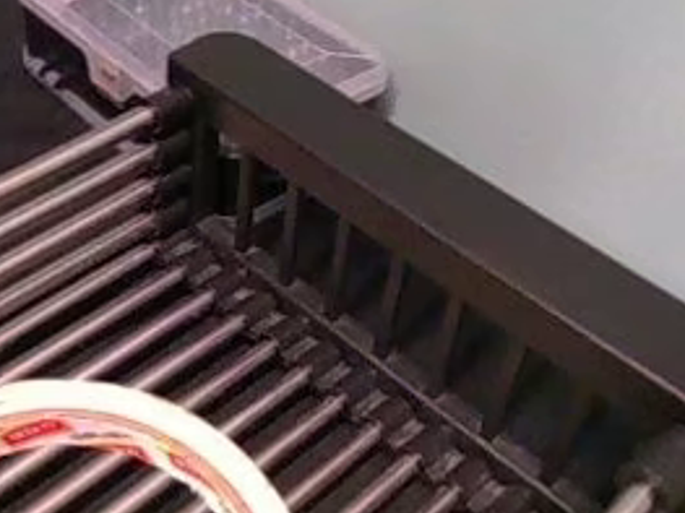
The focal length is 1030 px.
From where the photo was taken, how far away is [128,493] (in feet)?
1.000

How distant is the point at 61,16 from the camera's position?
1.406 feet

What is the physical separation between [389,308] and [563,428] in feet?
0.214

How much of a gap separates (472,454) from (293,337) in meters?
0.074

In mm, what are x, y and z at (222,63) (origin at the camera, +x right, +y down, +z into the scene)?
(-41, -65, 343)

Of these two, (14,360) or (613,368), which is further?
(14,360)

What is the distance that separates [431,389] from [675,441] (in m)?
0.094

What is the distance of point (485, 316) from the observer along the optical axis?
11.60 inches

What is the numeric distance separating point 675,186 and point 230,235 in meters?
0.158

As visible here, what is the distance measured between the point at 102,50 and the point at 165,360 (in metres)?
0.142

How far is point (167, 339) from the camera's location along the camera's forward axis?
0.356 meters

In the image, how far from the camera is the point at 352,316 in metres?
0.358

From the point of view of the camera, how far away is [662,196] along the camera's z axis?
36.9 centimetres

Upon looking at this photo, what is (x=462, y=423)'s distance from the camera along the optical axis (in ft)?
1.095

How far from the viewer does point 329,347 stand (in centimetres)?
35.5

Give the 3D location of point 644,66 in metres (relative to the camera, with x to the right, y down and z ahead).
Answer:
(0.100, -0.063, 0.351)

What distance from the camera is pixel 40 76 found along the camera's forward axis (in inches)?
18.04

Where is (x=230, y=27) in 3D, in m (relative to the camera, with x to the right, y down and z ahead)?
(-0.047, -0.095, 0.424)

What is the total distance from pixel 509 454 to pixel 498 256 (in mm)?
72
